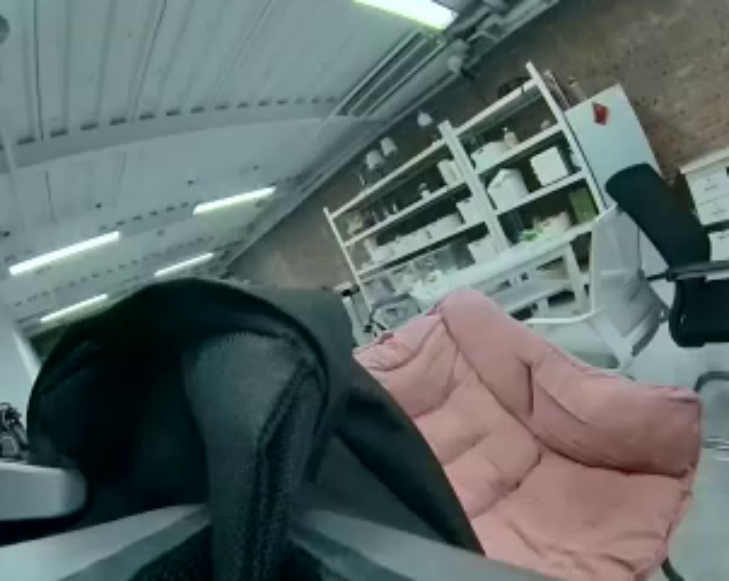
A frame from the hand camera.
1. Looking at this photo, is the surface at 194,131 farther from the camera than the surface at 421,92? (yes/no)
No.
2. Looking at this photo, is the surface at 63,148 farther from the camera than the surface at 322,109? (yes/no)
No.
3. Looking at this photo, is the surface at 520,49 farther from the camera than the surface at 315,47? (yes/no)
Yes.
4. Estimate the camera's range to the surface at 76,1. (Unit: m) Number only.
1.22
